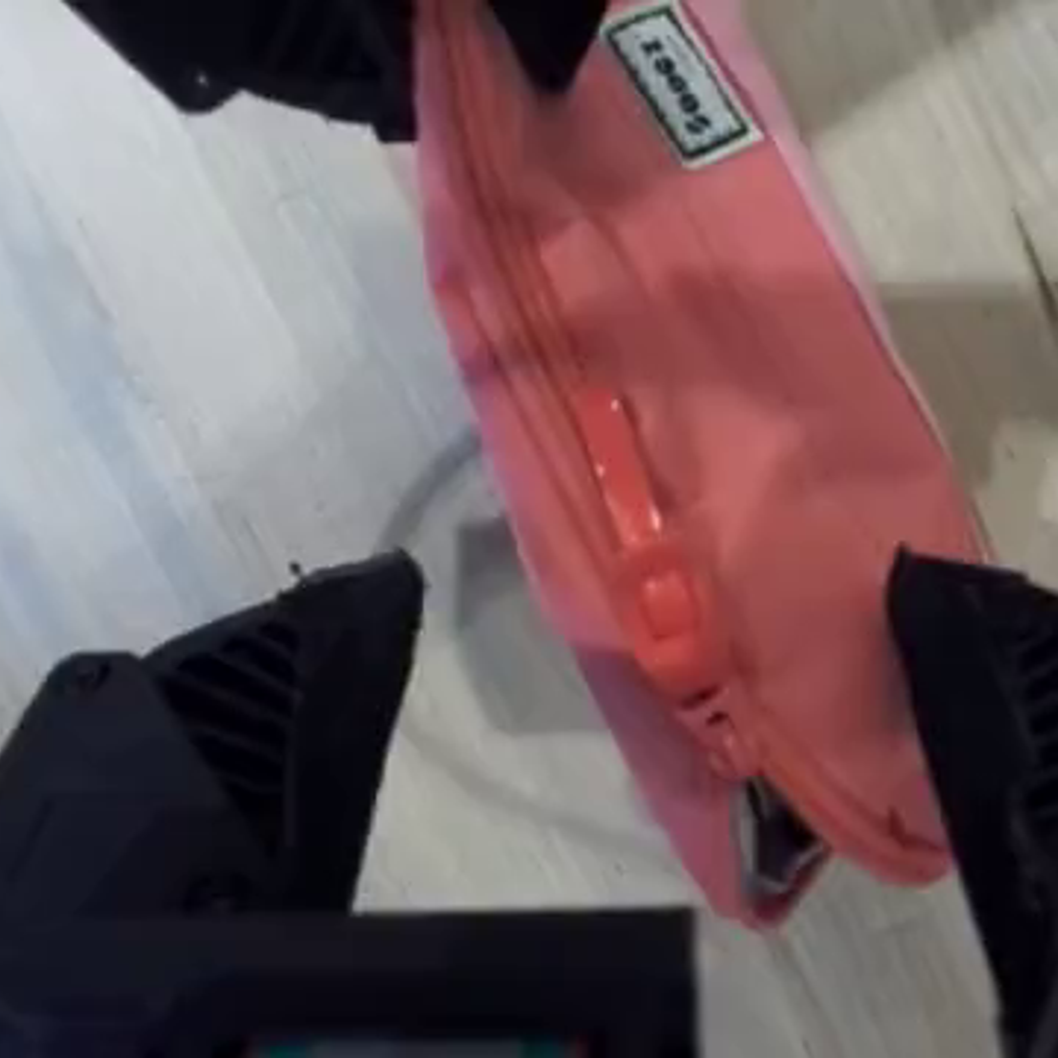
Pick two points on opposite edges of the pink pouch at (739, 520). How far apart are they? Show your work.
Real span ≈ 16.7 cm
Edge pixels: (540, 95), (909, 882)
Span in the image = sqrt((909 - 540)^2 + (882 - 95)^2) = 869 px
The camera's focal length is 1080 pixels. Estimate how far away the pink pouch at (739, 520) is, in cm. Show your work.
Depth = focal length * real span / span in the image = 1080 * 16.7 / 869 = 20.8 cm
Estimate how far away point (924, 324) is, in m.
0.266
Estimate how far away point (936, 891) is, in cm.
29.5
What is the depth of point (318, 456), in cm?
29.6
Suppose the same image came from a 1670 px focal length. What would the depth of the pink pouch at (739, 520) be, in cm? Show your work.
Depth = focal length * real span / span in the image = 1670 * 16.7 / 869 = 32.1 cm
